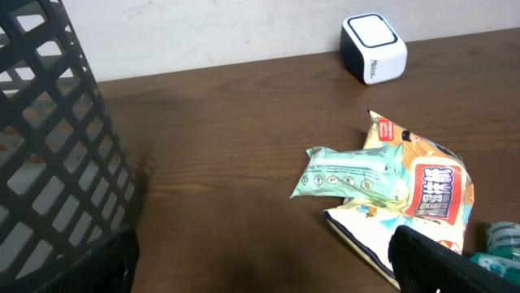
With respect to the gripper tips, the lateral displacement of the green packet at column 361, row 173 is four inches right.
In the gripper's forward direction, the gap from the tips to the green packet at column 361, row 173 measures seven inches.
